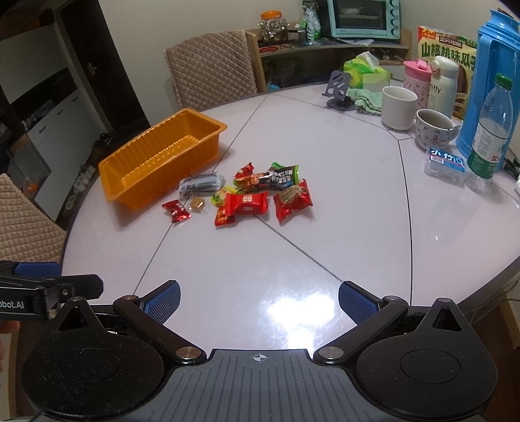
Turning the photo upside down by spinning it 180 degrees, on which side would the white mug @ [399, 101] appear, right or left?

Left.

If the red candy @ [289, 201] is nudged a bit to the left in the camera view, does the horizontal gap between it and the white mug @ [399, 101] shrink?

No.

